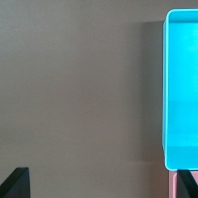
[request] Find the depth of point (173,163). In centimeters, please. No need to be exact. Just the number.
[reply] 52
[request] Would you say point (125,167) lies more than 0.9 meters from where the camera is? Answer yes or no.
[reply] no
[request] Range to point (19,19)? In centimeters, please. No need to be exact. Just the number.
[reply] 58
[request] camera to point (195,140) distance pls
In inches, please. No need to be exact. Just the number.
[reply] 23
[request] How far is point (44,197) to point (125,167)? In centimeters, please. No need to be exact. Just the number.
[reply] 22
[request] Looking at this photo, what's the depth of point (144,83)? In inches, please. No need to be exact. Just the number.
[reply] 23
